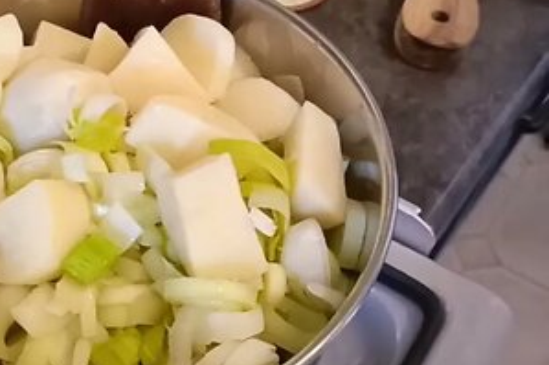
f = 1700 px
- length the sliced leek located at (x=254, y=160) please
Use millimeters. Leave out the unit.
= 35
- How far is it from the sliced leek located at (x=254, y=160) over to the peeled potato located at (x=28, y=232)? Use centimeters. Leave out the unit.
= 9.6
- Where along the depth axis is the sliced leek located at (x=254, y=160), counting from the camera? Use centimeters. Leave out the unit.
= 67.0
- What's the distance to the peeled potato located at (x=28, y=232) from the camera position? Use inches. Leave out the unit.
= 25.3
